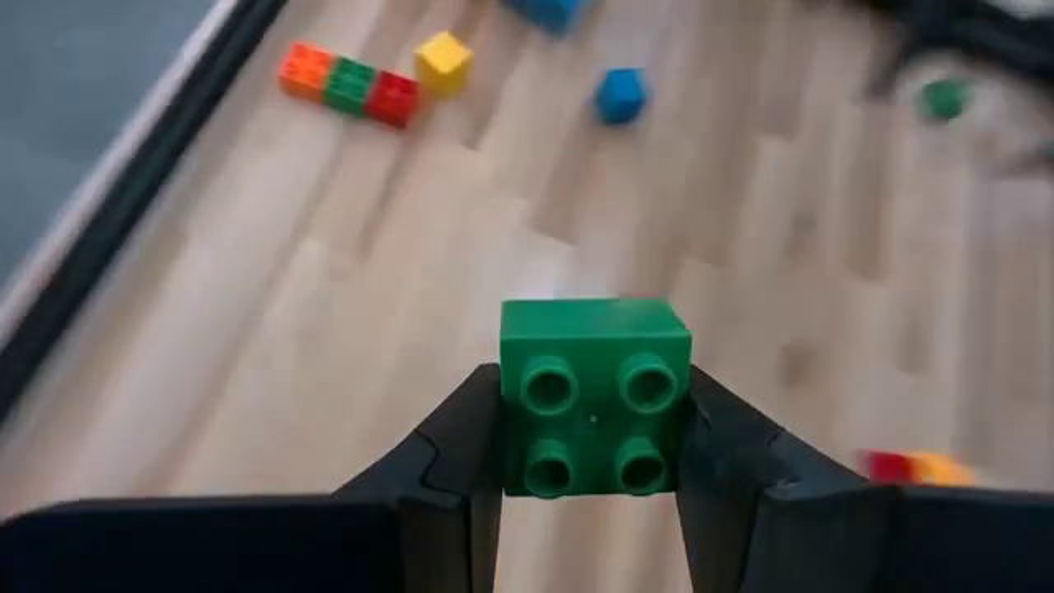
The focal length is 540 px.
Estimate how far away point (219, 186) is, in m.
0.365
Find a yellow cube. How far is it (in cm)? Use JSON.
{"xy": [445, 56], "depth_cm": 39.7}
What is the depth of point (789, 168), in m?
0.470
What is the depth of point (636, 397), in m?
0.091
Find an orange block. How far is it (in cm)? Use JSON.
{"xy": [308, 63], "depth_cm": 38.4}
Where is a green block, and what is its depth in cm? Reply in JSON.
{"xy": [595, 351], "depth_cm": 9.0}
